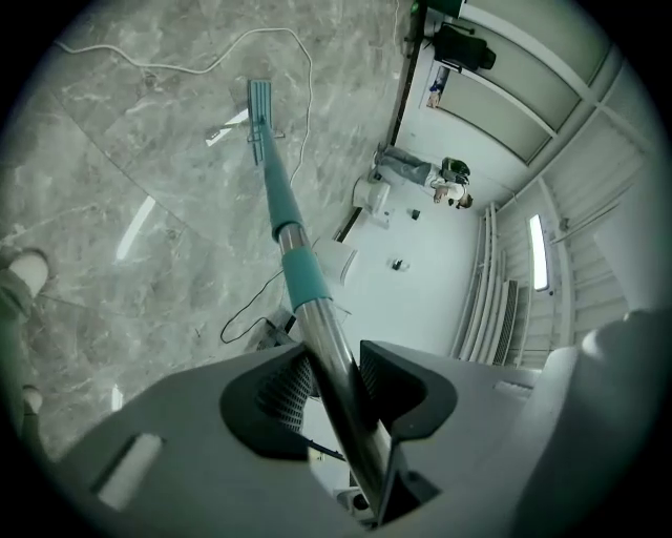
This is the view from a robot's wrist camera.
Question: depth of the surface at <445, 253>
Answer in feet. Return JSON.
Answer: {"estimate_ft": 8.3}

Question: Using depth, how far is the teal sleeve at <305, 277> from the pole at <334, 367>, in feet? Return JSON.
Answer: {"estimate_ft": 0.2}

Question: Please identify which of the surface at <319, 200> and the pole at <334, 367> is nearest the camera. Return JSON.
Answer: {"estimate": "pole at <334, 367>"}

Question: I wonder if the surface at <359, 194> is further away from the camera than the teal sleeve at <305, 277>. Return JSON.
Answer: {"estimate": true}

Question: In this picture, how far from the camera is the surface at <440, 231>, in feet? Return JSON.
Answer: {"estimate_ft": 8.8}

Question: For the surface at <365, 252> and the surface at <309, 145>, which is farther from the camera? Return JSON.
Answer: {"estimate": "surface at <365, 252>"}

Question: What's the camera's distance to the surface at <457, 287>, in feet? Return JSON.
Answer: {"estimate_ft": 7.7}

